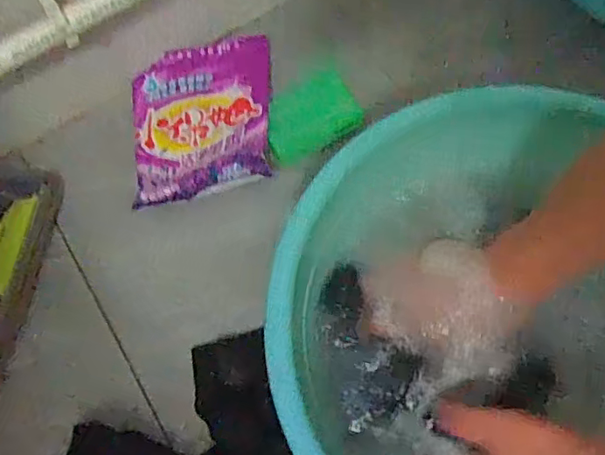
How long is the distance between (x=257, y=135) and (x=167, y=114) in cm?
11.7

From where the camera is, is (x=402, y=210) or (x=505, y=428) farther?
(x=402, y=210)

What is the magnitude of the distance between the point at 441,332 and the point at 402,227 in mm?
111

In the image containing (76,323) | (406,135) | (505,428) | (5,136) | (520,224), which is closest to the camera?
(505,428)

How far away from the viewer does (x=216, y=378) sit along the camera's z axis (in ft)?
1.826

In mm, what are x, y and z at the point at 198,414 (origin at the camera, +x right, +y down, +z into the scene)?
(-98, 176, 542)

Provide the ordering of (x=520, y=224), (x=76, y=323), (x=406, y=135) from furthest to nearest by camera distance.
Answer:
(x=76, y=323)
(x=406, y=135)
(x=520, y=224)

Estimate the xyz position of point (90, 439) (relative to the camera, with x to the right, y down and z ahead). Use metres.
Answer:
(-0.198, 0.198, 0.538)

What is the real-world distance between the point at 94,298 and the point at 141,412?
12.5cm

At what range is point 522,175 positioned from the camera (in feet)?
1.632

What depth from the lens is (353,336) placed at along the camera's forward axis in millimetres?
472

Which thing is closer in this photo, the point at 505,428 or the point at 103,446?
the point at 505,428

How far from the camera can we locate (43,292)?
0.572 m

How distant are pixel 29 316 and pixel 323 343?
29.9cm

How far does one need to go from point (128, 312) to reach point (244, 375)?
13.8 cm

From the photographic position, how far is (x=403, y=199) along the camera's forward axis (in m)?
0.530

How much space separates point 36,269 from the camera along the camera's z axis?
57.5 centimetres

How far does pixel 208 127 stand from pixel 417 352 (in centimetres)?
32.9

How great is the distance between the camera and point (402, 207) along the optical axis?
53.2 cm

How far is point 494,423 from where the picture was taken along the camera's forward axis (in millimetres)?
413

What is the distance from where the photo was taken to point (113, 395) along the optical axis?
55.4 cm

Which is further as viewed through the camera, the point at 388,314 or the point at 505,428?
the point at 388,314

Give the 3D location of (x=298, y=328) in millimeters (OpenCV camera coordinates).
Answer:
(-3, 83, 473)
